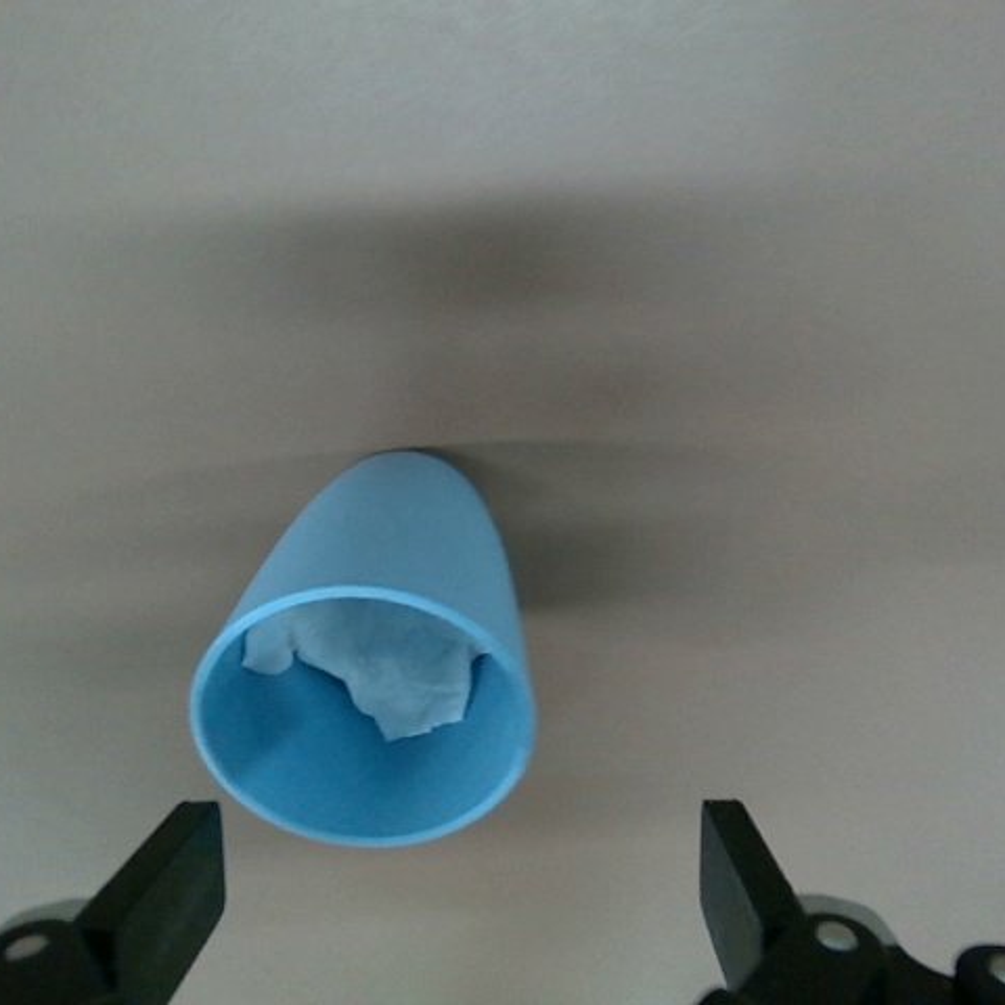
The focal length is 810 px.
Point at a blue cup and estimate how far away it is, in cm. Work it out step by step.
Pixel: (398, 532)
Edge pixels: (256, 577), (528, 751)
Size in the image = sqrt((528 - 256)^2 + (751 - 577)^2) = 323 px
Physical size: about 7.6 cm
Distance from the camera = focal length * physical size / size in the image = 810 * 7.6 / 323 = 19.1 cm
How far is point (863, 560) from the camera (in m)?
0.290
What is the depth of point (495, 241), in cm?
23.6
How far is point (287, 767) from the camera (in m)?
0.212
